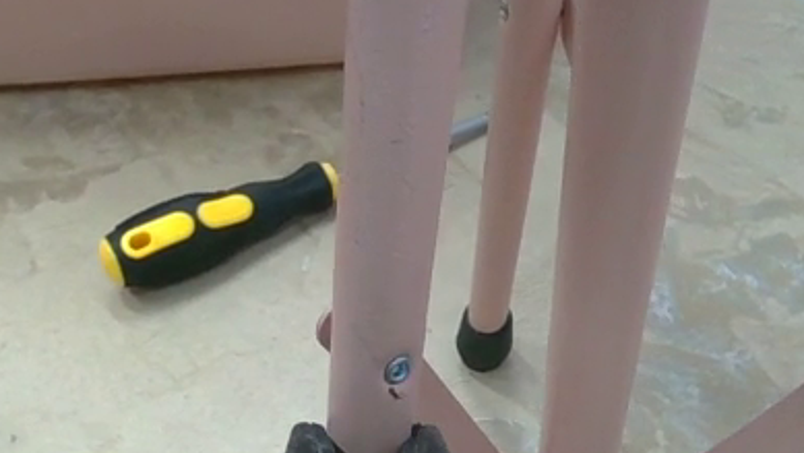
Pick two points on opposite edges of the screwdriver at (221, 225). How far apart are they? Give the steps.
Real size: about 2.6 cm
Endpoints: (209, 194), (234, 255)
Apparent size = sqrt((234 - 209)^2 + (255 - 194)^2) = 66 px
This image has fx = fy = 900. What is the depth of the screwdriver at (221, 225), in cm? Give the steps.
Depth = focal length * real size / apparent size = 900 * 2.6 / 66 = 35.5 cm
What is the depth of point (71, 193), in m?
0.413
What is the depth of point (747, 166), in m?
0.392
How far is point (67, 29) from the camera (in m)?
0.438
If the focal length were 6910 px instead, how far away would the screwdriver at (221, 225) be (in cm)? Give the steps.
Depth = focal length * real size / apparent size = 6910 * 2.6 / 66 = 272.2 cm
